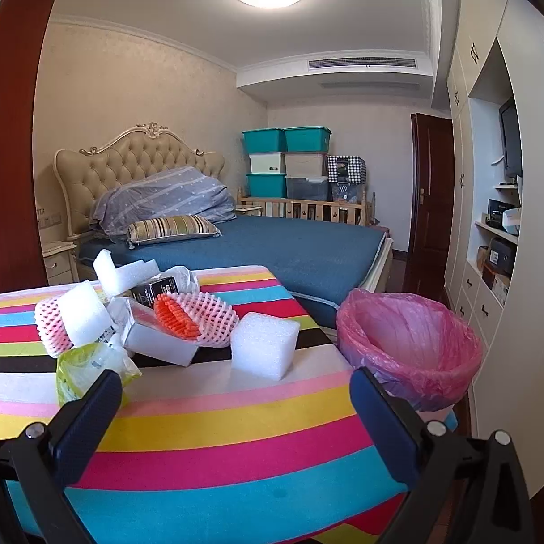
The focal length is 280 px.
Operator: If a crop mistakenly cut the striped pillow seen at (x=153, y=231) out of the photo, which half was removed, left or right?
a. right
b. left
Robot: b. left
Operator: If this photo were flipped left-to-right, on which side would the striped pillow seen at (x=153, y=231) appear, right or left?
a. left
b. right
Robot: b. right
